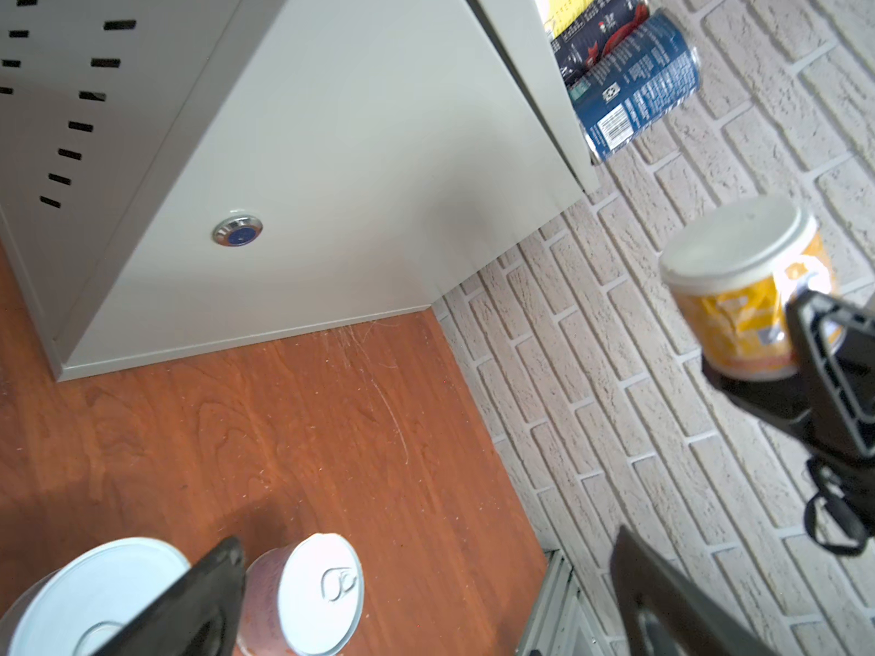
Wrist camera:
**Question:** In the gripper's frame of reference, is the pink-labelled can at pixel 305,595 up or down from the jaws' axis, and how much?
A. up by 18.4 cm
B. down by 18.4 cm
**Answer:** B.

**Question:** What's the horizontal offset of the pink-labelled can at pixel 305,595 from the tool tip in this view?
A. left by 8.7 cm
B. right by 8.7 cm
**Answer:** A.

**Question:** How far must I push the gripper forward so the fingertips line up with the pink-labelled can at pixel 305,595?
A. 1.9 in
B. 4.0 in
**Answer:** B.

